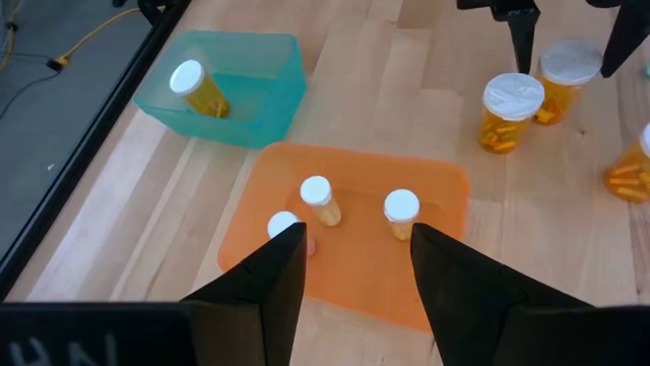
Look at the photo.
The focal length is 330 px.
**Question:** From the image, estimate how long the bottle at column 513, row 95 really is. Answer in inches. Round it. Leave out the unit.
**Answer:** 3

